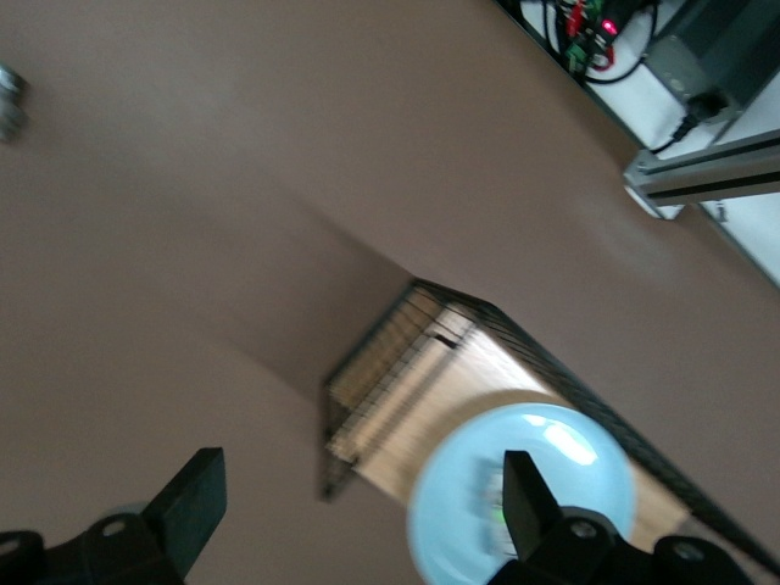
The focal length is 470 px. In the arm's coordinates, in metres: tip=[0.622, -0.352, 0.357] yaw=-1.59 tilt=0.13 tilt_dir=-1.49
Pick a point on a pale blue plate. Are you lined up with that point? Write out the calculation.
Pale blue plate: at (453, 527)
Spot straight below the gripper: (341, 331)
Error right in the picture ≈ 0.081 m
Error up in the picture ≈ -0.135 m
Picture right, in the arm's axes = (cos(yaw), sin(yaw)) = (cos(-1.59), sin(-1.59)) = (-0.019, -1.000)
Picture up, in the arm's axes = (-sin(yaw), cos(yaw)) = (1.000, -0.019)
Move = error right × picture right + error up × picture up = 0.081 × (-0.019, -1.000) + (-0.135) × (1.000, -0.019) = (-0.137, -0.078) m
Goal = tip + move = (0.622, -0.352) + (-0.137, -0.078) = (0.485, -0.430) m
Length of the move = √((-0.137)² + (-0.078)²) = 0.158 m
Lined up (within 0.02 m)? 0.158 ≥ 0.02, so no
